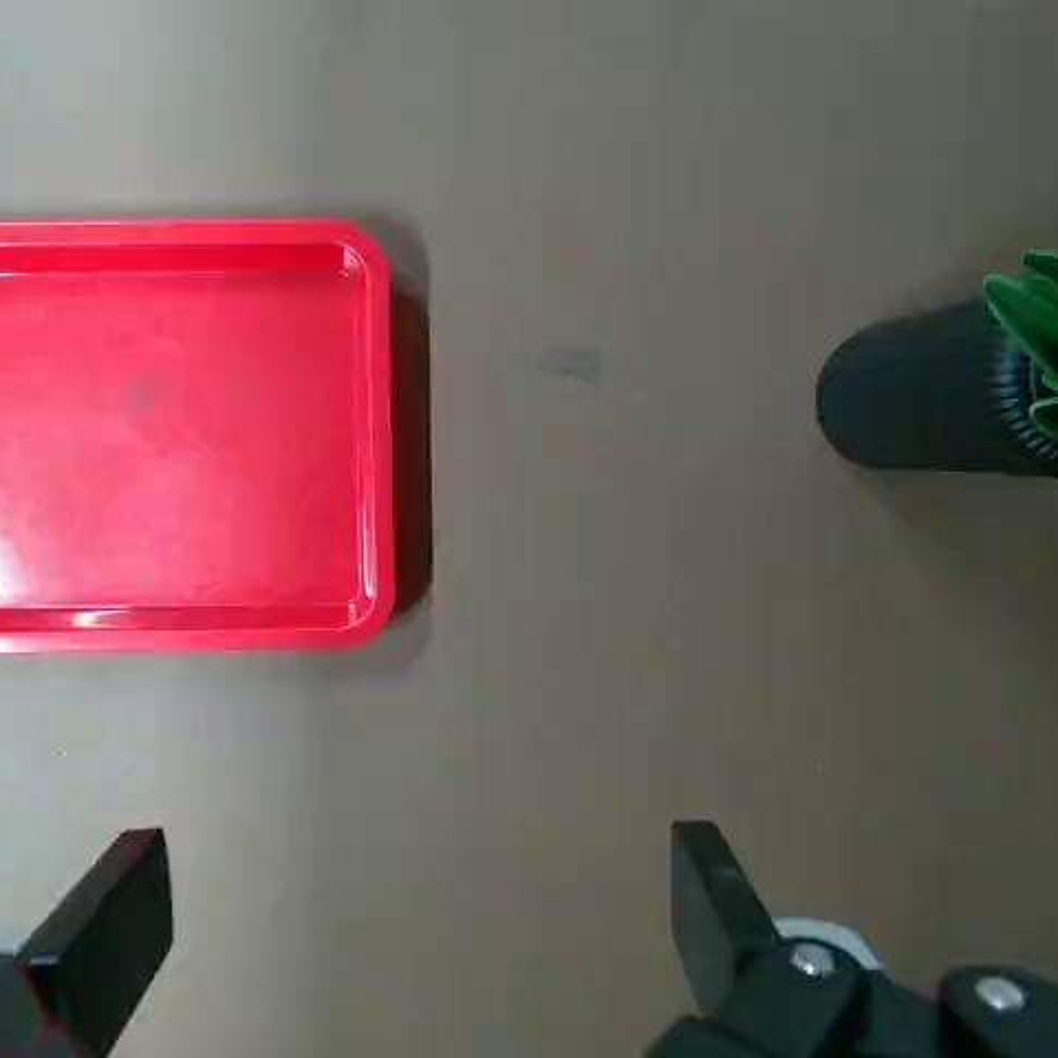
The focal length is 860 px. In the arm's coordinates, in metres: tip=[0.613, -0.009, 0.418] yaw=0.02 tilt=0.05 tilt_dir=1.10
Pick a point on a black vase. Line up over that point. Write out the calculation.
Black vase: at (929, 391)
Spot straight below the gripper: (450, 568)
Error right in the image: about 0.245 m
Error up in the image: about 0.103 m
Image right, in the arm's axes = (cos(yaw), sin(yaw)) = (cos(0.02), sin(0.02)) = (1.000, 0.020)
Image up, in the arm's axes = (-sin(yaw), cos(yaw)) = (-0.020, 1.000)
Move = error right * image right + error up * image up = 0.245 * (1.000, 0.020) + 0.103 * (-0.020, 1.000) = (0.243, 0.108) m
Target = tip + move = (0.613, -0.009) + (0.243, 0.108) = (0.856, 0.099) m
Length of the move = sqrt(0.243^2 + 0.108^2) = 0.266 m
Lined up before moving (within 0.02 m)? 0.266 >= 0.02, so no
